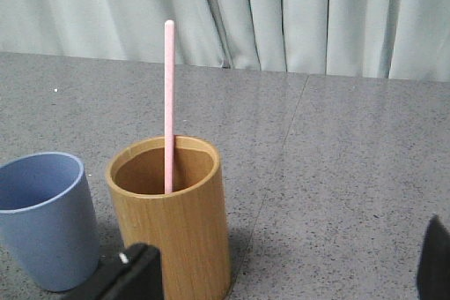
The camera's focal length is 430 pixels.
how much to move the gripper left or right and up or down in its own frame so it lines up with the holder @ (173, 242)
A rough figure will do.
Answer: left 0.08 m, down 0.10 m
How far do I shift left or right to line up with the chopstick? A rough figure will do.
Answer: left 0.09 m
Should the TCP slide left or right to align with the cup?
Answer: left
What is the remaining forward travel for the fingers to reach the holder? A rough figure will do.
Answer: 0.17 m
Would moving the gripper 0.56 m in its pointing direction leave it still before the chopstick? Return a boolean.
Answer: false
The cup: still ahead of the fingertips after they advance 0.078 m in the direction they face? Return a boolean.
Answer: true
